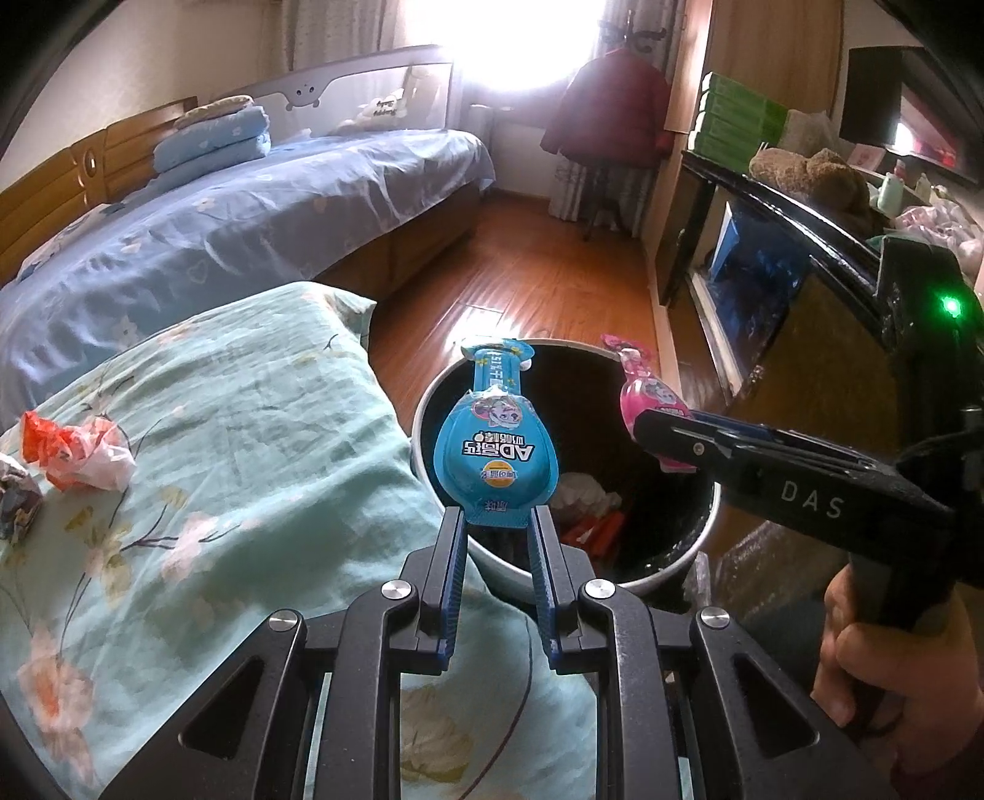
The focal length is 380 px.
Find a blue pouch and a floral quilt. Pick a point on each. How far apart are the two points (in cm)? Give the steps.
Blue pouch: at (495, 455), depth ≈ 12.9 cm
Floral quilt: at (246, 431), depth ≈ 18.1 cm
Offset across the image ≈ 14.2 cm
Depth offset = 18.1 - 12.9 = 5.2 cm
Straight-line distance = sqrt(offset across the image^2 + depth offset^2) = sqrt(14.2^2 + 5.2^2) = 15.1 cm
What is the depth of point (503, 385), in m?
0.163
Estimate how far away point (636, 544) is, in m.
0.254
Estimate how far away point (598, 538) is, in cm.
25.9
